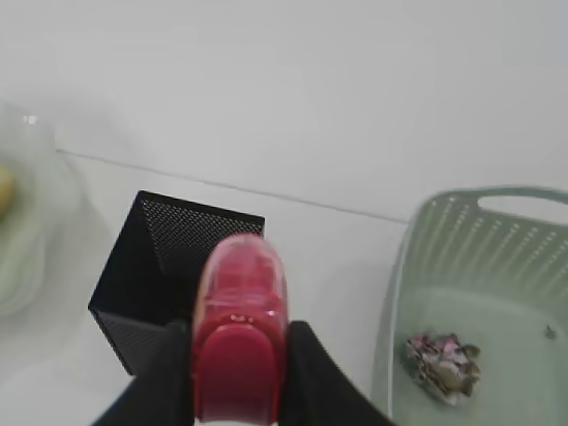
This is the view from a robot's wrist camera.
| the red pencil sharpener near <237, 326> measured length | 4cm |
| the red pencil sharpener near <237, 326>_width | 2cm |
